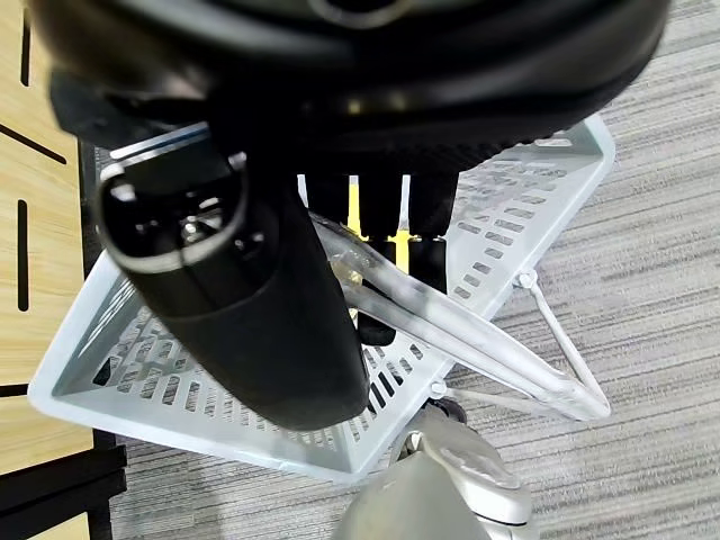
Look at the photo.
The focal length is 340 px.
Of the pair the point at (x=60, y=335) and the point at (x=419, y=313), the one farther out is the point at (x=60, y=335).
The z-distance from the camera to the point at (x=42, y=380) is 209 mm.
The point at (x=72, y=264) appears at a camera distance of 650 mm.
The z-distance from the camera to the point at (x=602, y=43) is 46 mm.
